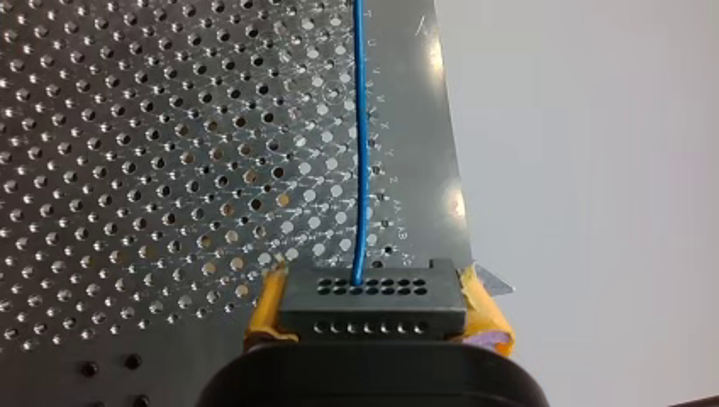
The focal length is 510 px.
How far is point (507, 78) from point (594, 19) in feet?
0.271

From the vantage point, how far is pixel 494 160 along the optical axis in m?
0.398

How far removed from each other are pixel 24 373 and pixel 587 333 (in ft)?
1.398

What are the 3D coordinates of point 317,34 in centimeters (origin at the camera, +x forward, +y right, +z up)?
(36.5, -3.1, 13.1)

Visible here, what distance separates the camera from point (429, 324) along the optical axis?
0.109 meters

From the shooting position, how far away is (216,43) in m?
0.359

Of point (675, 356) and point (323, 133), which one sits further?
point (675, 356)

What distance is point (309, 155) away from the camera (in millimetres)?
368

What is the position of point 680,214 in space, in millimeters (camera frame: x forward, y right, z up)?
(419, 261, 3)

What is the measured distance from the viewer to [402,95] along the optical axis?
1.221ft

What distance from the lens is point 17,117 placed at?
1.150ft

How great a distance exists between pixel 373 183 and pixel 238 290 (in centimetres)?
12.5

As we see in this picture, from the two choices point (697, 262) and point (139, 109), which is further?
point (697, 262)

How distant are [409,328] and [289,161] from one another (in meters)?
0.273

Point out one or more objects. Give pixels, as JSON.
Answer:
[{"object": "blue cable", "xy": [360, 153]}, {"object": "black connector", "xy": [373, 301]}]

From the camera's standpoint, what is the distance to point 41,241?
0.355 m

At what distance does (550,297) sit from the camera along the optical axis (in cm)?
41.1
